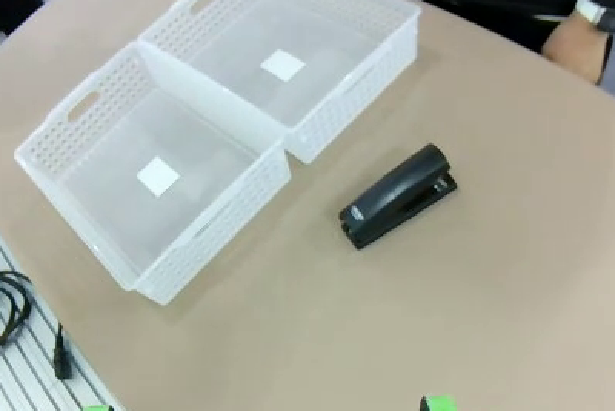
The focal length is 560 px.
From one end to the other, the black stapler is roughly 114mm.
